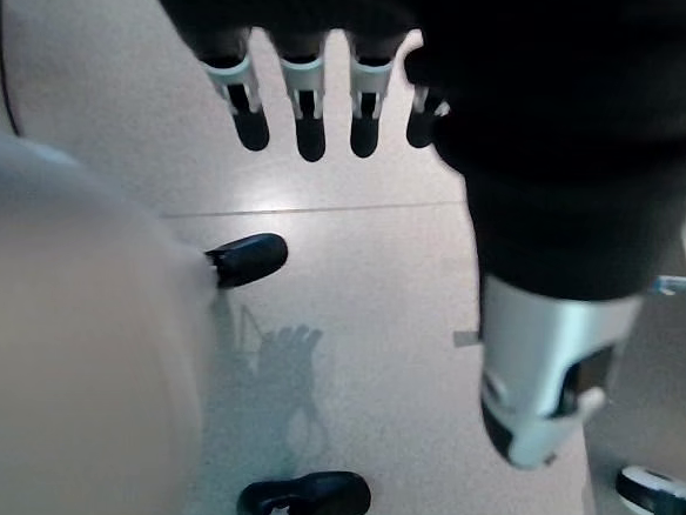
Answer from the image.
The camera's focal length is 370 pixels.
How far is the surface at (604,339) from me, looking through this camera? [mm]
91 millimeters
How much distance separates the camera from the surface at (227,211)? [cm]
63.2 centimeters
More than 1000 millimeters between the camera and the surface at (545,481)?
No
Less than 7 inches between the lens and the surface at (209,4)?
Yes
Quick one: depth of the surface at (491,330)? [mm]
105 millimeters
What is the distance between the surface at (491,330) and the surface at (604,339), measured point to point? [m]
0.027 meters
